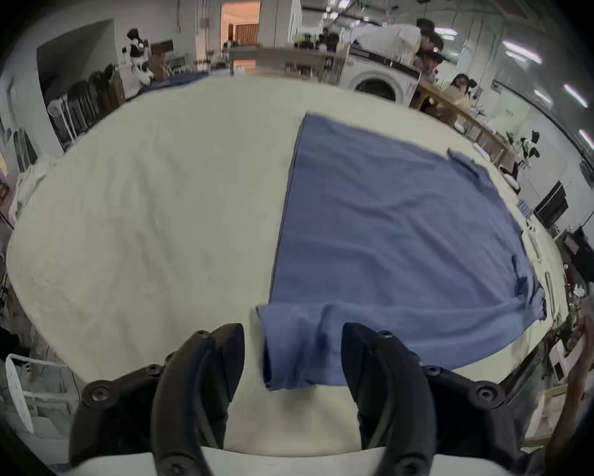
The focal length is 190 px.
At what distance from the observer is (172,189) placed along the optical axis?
190 mm

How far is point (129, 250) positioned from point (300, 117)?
378 mm

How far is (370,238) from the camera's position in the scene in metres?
0.192

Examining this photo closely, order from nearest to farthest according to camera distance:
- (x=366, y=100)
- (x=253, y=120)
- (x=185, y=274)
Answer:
(x=185, y=274)
(x=253, y=120)
(x=366, y=100)

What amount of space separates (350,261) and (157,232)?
19.4 centimetres

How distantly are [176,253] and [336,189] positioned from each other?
190 millimetres

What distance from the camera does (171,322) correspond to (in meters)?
0.119

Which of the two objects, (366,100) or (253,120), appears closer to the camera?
(253,120)

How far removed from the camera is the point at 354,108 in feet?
1.516

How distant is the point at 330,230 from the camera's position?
18.9cm

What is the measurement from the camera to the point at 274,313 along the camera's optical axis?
0.134m

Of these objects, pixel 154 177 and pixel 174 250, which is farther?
pixel 154 177

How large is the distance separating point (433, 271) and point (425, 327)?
0.068 metres

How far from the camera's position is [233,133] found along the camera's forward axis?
0.274 metres

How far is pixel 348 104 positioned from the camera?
19.27 inches

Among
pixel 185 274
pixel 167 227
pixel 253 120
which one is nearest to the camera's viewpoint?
pixel 185 274

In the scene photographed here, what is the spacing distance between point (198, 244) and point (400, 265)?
0.201 m

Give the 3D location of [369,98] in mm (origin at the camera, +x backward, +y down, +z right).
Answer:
(-649, -612, 325)

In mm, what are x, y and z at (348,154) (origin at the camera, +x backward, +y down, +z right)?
(-277, -133, 82)

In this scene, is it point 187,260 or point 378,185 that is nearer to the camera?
point 187,260

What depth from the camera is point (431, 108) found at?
4.901ft

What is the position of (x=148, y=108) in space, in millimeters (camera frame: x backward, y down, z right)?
(-359, -394, -440)

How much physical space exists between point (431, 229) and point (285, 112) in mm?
357
